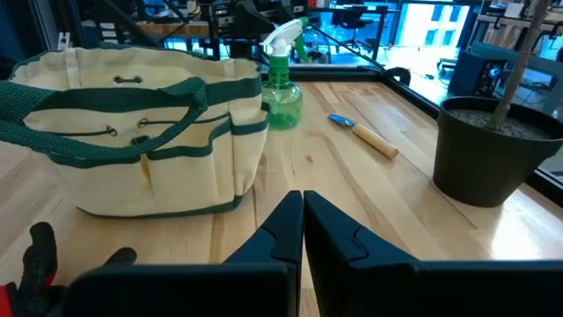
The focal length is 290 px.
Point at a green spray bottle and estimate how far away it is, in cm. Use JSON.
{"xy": [282, 95], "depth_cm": 47.1}
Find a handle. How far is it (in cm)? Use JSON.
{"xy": [382, 145], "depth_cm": 42.6}
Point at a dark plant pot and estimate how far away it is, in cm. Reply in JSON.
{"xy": [486, 162], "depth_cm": 29.4}
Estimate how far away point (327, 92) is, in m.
0.66
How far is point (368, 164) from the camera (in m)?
0.40
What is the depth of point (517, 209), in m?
0.33
